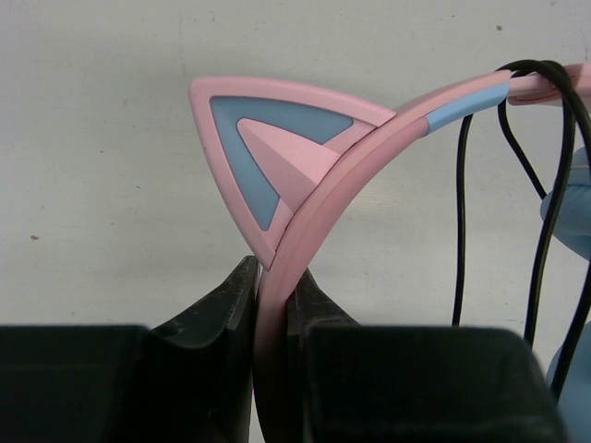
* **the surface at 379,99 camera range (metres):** 0.382
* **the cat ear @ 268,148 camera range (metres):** 0.097
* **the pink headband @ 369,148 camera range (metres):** 0.096
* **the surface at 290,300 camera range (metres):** 0.099
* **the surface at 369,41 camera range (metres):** 0.380
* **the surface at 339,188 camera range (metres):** 0.098
